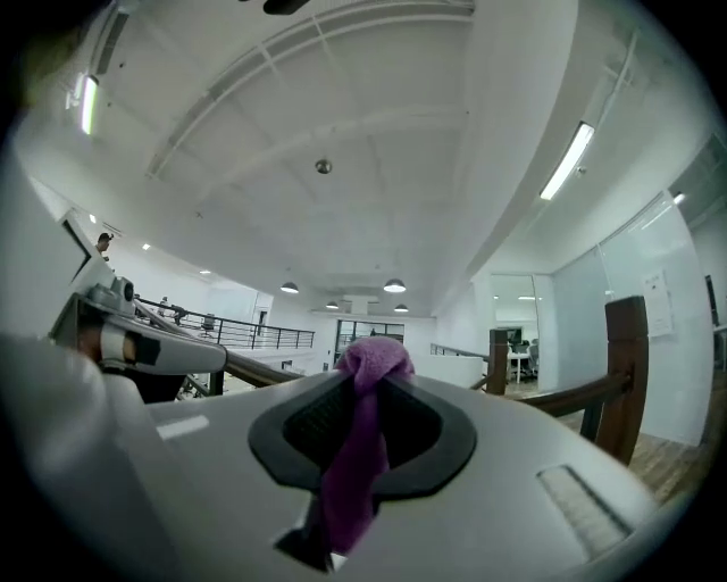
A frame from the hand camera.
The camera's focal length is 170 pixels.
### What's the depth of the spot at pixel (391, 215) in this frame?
approximately 332 centimetres

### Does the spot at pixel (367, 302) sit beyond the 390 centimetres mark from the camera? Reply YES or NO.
YES

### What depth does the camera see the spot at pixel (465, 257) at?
approximately 214 centimetres

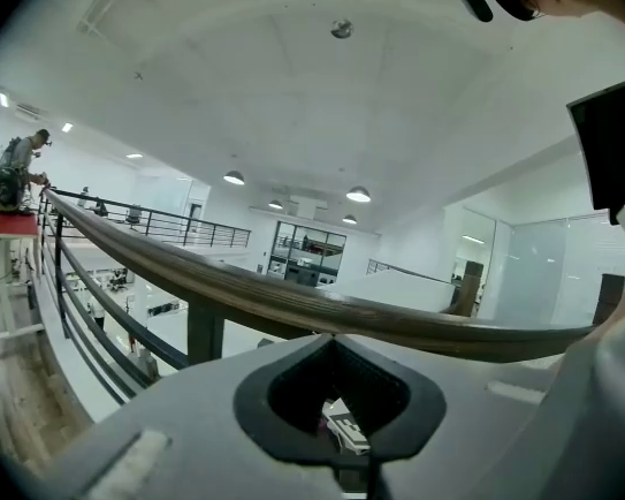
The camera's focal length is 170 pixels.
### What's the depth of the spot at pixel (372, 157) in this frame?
approximately 361 centimetres

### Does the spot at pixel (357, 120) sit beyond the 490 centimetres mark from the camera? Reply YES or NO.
NO

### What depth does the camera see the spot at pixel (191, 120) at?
approximately 307 centimetres

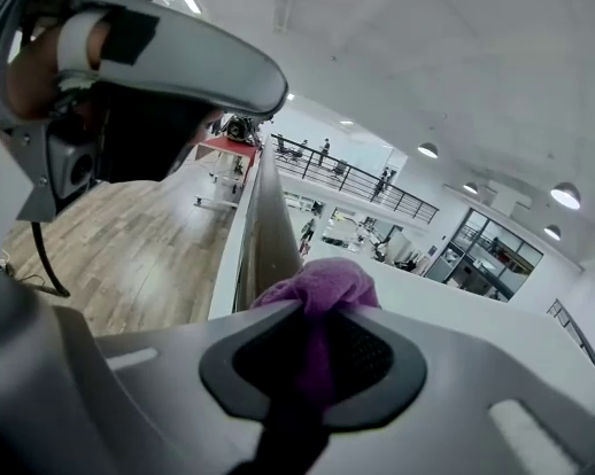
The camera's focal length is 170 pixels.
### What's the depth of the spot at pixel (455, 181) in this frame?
approximately 472 centimetres

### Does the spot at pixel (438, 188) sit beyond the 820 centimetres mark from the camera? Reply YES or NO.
NO

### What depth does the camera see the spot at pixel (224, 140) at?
approximately 207 centimetres

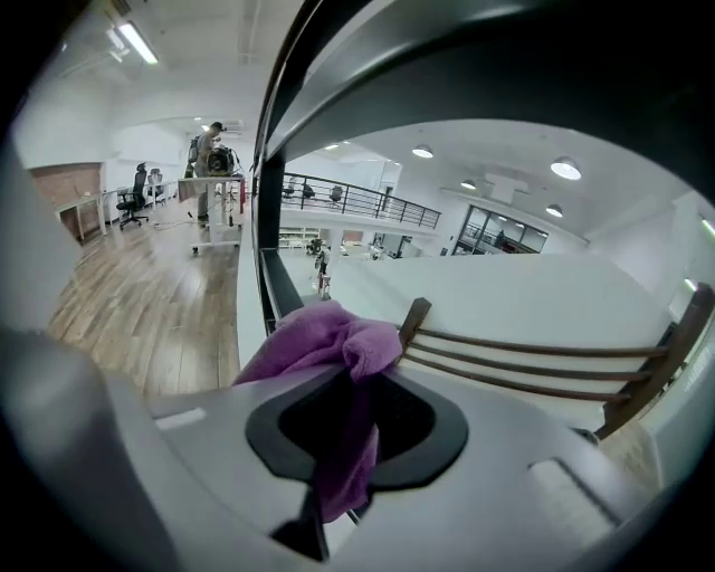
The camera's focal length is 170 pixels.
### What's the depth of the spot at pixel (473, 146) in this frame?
approximately 344 centimetres

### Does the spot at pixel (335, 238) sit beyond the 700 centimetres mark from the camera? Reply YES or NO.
NO

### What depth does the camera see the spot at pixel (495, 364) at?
approximately 105 centimetres

